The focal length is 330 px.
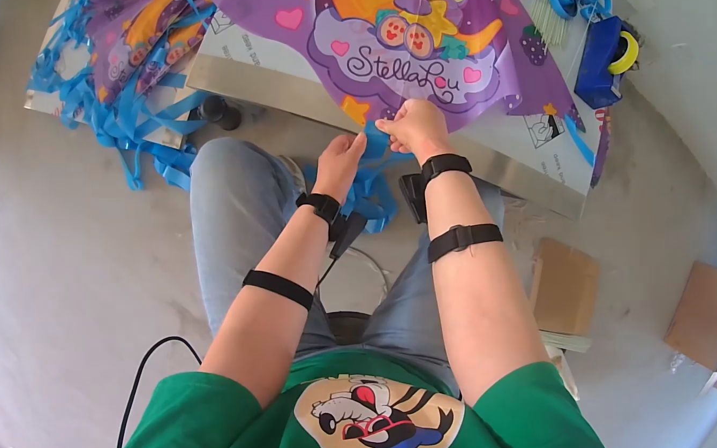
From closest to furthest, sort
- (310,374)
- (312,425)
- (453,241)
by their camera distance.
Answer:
(312,425), (453,241), (310,374)

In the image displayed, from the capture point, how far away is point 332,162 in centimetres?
46.5

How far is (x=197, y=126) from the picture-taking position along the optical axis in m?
0.823

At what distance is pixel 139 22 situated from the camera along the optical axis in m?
0.662

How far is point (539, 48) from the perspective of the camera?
498 mm

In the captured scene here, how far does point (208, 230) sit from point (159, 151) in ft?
1.914

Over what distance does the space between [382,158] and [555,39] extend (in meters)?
0.446

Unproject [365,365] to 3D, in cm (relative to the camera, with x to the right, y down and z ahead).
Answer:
(0.9, 19.6, 42.7)

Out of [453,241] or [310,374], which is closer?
[453,241]

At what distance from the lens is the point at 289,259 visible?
39.0 cm

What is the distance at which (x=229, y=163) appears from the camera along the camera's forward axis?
0.455 meters

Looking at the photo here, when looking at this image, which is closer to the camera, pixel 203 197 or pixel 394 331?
pixel 203 197

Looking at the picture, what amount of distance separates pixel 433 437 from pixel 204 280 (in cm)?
37.9

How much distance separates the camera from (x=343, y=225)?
46.8cm

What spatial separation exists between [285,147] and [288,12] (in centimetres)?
48.4

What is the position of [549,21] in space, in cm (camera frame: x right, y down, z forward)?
(38.5, -40.9, 48.9)

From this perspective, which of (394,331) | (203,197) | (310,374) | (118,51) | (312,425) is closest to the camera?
(312,425)

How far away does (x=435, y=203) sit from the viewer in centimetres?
38.3

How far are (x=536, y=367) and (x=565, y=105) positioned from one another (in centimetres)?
53.4

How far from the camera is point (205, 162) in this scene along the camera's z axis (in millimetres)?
452

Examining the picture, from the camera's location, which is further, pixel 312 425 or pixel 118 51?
pixel 118 51

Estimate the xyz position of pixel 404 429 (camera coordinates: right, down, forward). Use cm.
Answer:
(3.8, 17.4, 23.8)

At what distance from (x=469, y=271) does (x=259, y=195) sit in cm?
32.5
